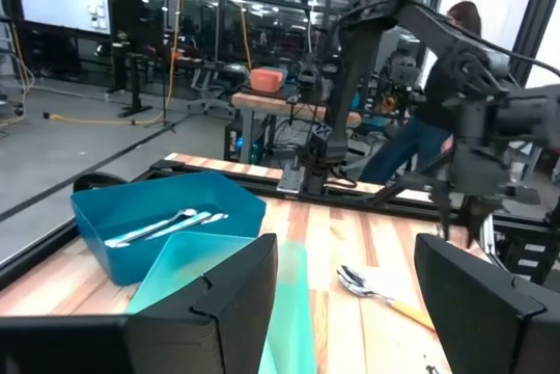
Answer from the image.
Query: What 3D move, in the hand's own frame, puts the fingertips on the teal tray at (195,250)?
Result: Left: 177 millimetres / down: 181 millimetres / forward: 310 millimetres.
